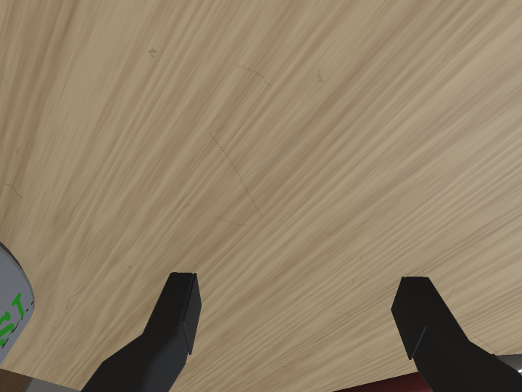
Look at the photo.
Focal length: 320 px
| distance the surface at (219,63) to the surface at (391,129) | 4.1 cm |
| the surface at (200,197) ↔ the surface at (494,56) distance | 7.2 cm |
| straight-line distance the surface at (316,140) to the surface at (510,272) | 8.0 cm |
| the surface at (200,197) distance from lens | 8.6 cm |
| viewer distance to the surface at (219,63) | 6.6 cm |
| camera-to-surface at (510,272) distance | 10.2 cm |
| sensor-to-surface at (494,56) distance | 6.5 cm |
